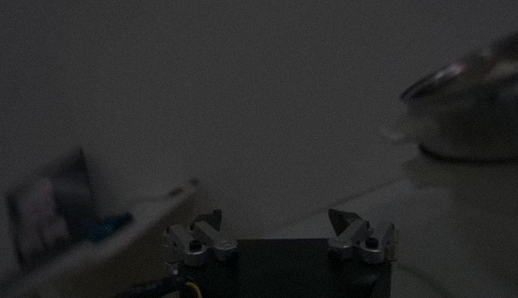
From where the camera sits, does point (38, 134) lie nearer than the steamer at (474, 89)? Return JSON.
{"estimate": false}
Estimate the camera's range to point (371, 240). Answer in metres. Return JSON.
{"estimate_m": 0.160}
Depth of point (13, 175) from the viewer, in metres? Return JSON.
{"estimate_m": 0.863}
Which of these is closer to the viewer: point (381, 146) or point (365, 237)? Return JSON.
{"estimate": "point (365, 237)"}
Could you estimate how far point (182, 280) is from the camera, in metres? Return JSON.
{"estimate_m": 0.135}
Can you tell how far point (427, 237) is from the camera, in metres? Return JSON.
{"estimate_m": 0.404}
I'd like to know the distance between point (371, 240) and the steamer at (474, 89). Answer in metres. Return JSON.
{"estimate_m": 0.156}
